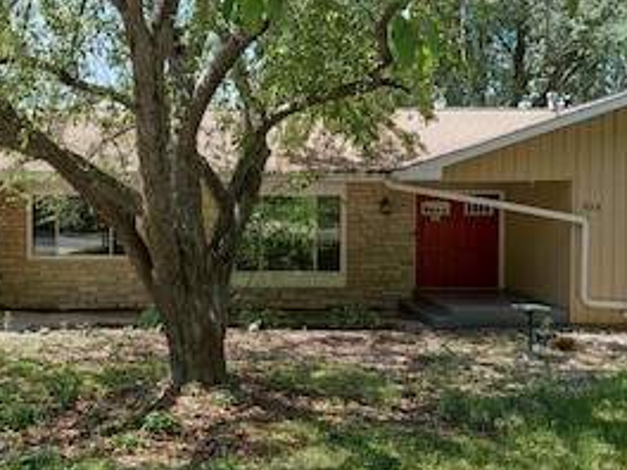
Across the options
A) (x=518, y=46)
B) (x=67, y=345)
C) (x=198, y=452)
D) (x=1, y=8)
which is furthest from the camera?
(x=518, y=46)

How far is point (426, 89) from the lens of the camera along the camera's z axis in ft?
27.6

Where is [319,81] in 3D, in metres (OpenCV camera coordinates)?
(0.03, -1.37, 6.99)

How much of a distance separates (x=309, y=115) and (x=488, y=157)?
464 centimetres

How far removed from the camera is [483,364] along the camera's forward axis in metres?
9.51

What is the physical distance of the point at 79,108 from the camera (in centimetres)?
766

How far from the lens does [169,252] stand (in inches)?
268

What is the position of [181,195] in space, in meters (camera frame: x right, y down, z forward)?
(-1.20, -0.36, 6.89)

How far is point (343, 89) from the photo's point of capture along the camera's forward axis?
6.83 m

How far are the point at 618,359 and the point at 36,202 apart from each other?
28.6 feet

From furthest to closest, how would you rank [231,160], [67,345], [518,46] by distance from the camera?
1. [518,46]
2. [231,160]
3. [67,345]

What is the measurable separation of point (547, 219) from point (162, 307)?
8730 millimetres

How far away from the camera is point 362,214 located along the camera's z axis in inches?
533

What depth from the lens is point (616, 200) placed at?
12648 millimetres

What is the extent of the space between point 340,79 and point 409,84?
0.62 meters

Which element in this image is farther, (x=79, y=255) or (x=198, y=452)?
(x=79, y=255)

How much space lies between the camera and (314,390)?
792 cm

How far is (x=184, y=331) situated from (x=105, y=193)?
1.49 meters

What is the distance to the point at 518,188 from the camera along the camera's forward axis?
15.2 meters

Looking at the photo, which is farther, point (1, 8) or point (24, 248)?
point (24, 248)

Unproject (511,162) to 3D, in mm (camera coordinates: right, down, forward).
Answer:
(2952, -1113, 12317)

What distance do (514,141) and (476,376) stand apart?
4457mm

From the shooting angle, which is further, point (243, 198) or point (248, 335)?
point (248, 335)
